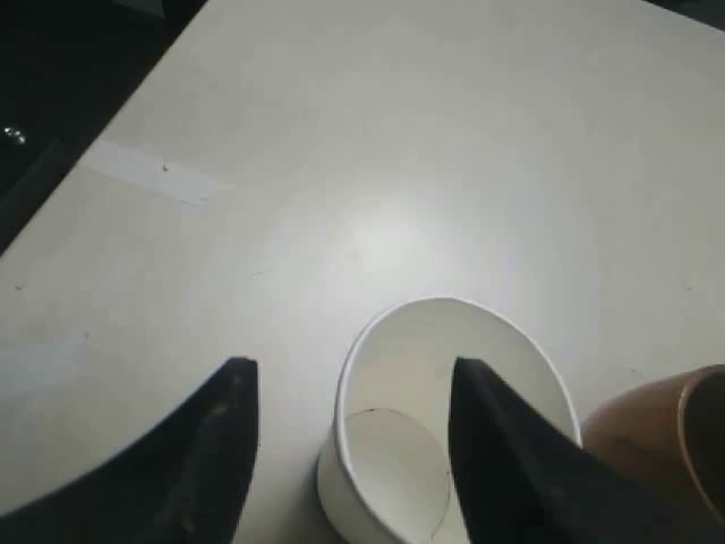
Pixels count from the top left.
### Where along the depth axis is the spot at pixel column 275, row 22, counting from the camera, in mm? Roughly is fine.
382

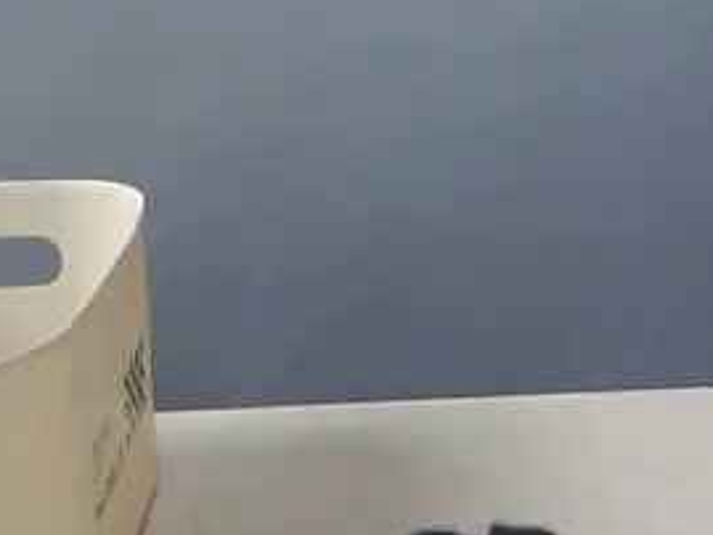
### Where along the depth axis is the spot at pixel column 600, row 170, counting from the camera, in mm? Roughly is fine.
892

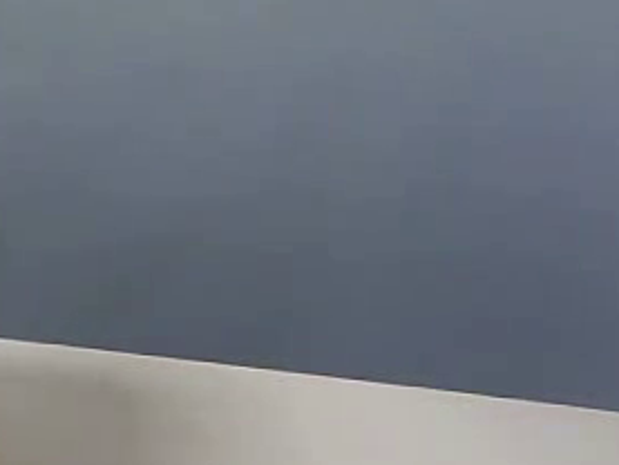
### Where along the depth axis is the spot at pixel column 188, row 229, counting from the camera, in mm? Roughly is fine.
910

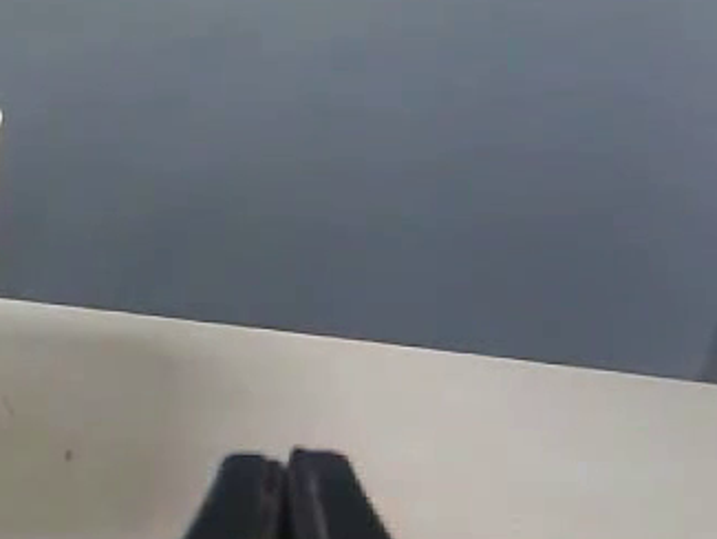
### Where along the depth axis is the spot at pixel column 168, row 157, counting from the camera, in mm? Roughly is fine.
892

